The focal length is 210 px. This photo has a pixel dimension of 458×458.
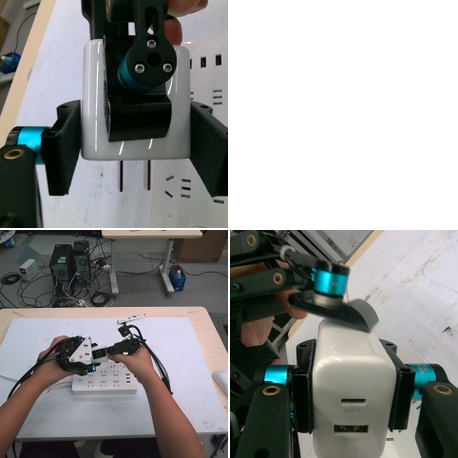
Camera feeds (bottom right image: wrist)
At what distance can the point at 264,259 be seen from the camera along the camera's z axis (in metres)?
0.104

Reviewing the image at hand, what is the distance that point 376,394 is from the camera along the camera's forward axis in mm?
73

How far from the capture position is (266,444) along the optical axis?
1.83 inches

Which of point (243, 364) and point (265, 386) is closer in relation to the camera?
point (265, 386)

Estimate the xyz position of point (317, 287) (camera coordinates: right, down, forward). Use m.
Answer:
(-0.012, -0.026, 0.094)

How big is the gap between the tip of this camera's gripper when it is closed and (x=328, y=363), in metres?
0.046

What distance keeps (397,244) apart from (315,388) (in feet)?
1.286

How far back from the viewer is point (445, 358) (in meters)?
0.225

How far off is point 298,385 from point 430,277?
28.0 centimetres

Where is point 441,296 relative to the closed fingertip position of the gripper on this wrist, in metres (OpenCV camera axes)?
(0.123, -0.066, 0.156)

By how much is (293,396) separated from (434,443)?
49 millimetres

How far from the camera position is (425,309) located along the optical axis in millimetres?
274

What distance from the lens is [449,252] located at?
0.297m

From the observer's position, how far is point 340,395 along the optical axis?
0.234ft

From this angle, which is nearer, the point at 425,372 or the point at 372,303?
the point at 425,372

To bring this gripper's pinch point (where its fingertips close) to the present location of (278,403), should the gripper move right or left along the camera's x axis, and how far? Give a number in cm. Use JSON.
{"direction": "left", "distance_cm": 1.7}

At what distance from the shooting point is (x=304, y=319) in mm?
515

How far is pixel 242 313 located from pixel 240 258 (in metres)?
0.053

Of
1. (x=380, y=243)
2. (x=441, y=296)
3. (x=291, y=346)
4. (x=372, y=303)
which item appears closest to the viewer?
(x=441, y=296)

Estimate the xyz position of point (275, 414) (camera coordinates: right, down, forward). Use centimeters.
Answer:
(-1.9, 2.0, 5.6)

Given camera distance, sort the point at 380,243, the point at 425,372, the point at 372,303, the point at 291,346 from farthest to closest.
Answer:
the point at 291,346, the point at 380,243, the point at 372,303, the point at 425,372

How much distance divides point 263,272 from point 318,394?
68 mm

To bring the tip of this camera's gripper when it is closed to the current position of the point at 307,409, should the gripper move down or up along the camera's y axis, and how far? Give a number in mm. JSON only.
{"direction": "down", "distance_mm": 18}

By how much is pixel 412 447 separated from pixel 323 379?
5.62 inches

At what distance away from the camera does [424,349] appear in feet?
0.811

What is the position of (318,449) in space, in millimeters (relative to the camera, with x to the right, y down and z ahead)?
(-10, 43, 84)

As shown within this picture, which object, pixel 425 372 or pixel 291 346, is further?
pixel 291 346
